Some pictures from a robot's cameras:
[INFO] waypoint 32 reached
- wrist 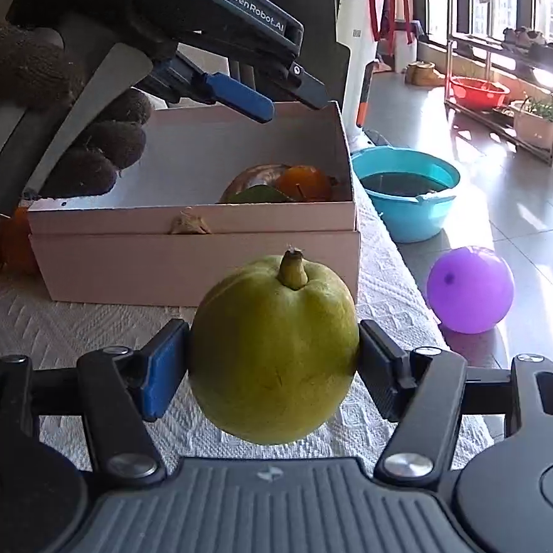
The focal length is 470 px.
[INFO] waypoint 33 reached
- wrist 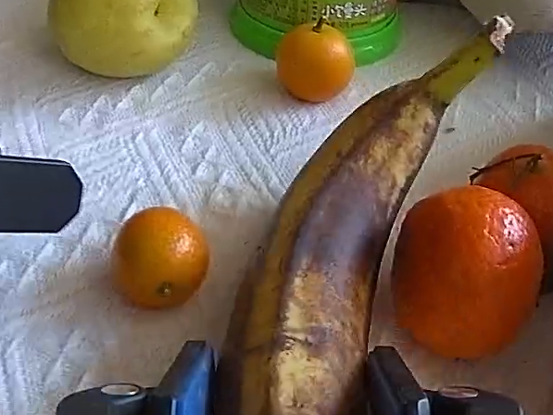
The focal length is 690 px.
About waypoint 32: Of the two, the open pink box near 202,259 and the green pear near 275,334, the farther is the open pink box.
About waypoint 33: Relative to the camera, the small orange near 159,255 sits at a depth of 7.8 in.
